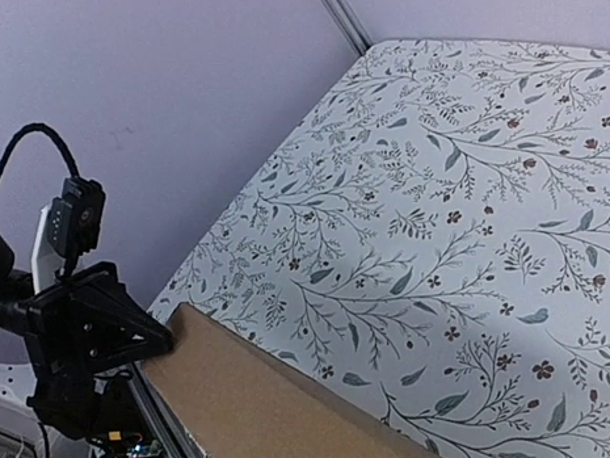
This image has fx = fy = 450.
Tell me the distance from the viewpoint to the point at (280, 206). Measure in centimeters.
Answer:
About 65.7 centimeters
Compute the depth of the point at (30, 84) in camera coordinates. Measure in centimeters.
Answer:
About 55.8 centimeters
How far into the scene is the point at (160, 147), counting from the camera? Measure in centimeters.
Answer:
About 70.6 centimeters
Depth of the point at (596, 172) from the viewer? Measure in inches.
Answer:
About 15.1 inches
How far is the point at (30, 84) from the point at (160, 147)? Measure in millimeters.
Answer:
About 240 millimeters
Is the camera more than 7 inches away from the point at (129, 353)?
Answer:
Yes
